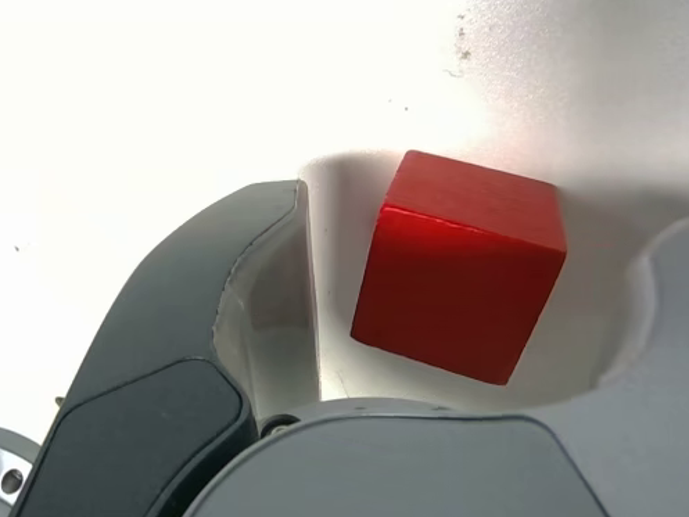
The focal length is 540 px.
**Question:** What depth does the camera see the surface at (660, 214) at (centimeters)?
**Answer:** 14 cm

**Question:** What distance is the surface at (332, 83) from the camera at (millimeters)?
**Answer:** 148 mm

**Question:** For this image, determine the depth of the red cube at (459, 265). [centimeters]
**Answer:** 12 cm

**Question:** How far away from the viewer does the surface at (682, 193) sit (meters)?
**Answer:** 0.14 m

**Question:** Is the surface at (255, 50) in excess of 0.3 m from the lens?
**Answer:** no

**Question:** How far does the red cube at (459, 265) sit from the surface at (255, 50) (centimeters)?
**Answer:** 8 cm

